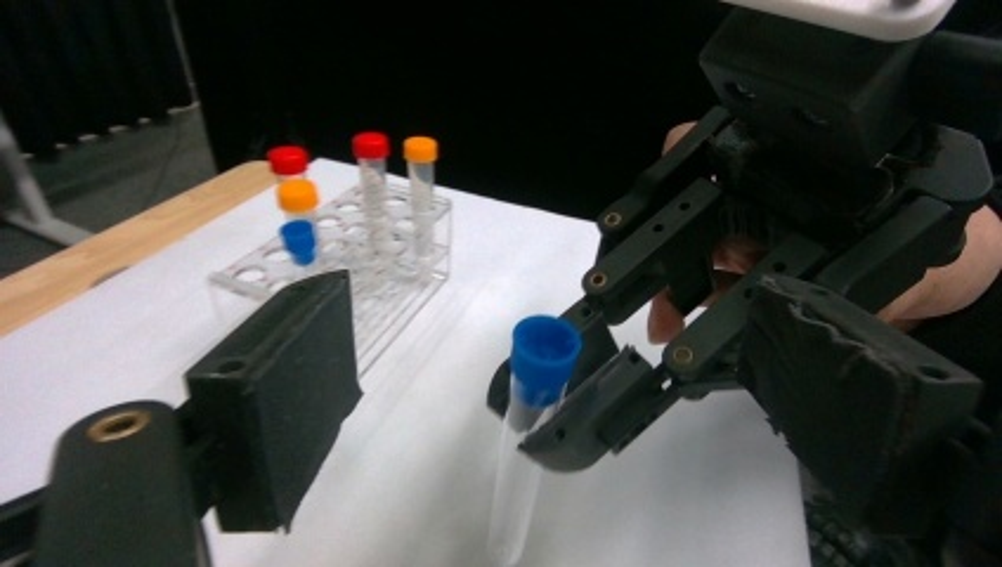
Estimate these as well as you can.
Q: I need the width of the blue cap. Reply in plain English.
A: I'd estimate 1.7 cm.
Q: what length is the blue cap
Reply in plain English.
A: 2.4 cm or so.
